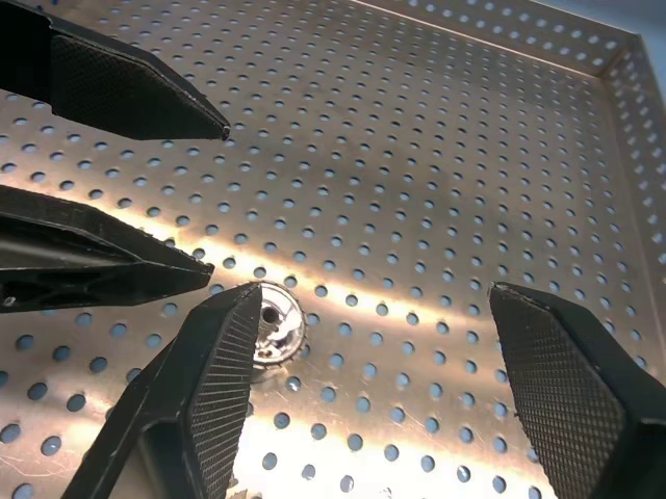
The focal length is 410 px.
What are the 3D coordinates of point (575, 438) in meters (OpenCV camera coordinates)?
(0.042, 0.032, 0.068)

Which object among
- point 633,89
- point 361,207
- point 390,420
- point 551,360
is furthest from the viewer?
point 633,89

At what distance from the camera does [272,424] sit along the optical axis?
6.87 inches

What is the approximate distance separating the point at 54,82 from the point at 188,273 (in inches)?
2.59

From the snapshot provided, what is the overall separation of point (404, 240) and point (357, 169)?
2.29 inches

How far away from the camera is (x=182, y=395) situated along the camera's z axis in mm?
62

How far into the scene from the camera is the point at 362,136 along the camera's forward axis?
28.5cm

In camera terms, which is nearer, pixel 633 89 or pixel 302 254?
pixel 302 254

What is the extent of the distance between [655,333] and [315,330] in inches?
7.97

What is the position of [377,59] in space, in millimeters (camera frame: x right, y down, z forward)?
(42, -157, 340)

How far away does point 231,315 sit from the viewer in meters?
0.081

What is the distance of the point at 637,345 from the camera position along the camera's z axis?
0.234 meters

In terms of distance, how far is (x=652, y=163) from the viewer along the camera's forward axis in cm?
30.0

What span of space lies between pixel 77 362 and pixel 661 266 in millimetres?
330

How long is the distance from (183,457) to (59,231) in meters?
0.054

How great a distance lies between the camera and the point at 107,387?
0.553ft

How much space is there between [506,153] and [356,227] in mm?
147

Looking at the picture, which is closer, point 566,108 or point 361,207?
point 361,207

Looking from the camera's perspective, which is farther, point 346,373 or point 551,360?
point 346,373

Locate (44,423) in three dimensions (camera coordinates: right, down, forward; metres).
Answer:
(-0.110, 0.068, 0.158)

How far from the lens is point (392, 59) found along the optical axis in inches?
13.66

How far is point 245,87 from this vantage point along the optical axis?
0.288 meters

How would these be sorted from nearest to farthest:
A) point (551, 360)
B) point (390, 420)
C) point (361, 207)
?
point (551, 360) < point (390, 420) < point (361, 207)
